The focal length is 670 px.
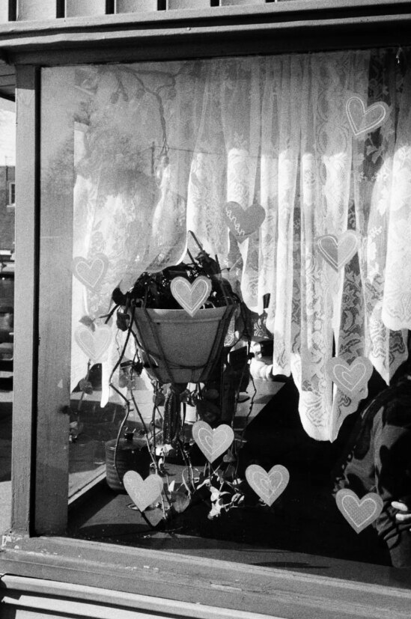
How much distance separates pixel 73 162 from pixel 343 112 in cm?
96

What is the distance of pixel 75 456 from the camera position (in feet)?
8.41

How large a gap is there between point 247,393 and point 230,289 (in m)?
0.41

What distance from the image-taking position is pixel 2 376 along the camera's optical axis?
900 cm

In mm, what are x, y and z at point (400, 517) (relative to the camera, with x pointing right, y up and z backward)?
(653, -696, -2292)

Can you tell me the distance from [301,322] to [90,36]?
119 cm

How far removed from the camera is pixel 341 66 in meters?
2.20

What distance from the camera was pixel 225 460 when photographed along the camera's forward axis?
98.7 inches

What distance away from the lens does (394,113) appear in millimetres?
2167

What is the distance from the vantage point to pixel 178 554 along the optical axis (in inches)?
92.9

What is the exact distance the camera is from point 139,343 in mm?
2562

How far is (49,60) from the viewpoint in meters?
2.33

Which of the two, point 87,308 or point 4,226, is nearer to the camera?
point 87,308

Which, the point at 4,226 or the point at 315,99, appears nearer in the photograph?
the point at 315,99

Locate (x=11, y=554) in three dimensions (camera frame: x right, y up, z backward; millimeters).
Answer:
(-681, -859, -2387)

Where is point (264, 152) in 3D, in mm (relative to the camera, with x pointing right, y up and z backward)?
(203, 540, -2306)

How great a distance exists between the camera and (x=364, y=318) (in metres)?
2.25

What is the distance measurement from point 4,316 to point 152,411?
21.2ft

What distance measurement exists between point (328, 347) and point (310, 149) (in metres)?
0.67

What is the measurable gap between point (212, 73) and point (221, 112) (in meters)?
0.14

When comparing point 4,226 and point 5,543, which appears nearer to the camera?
point 5,543
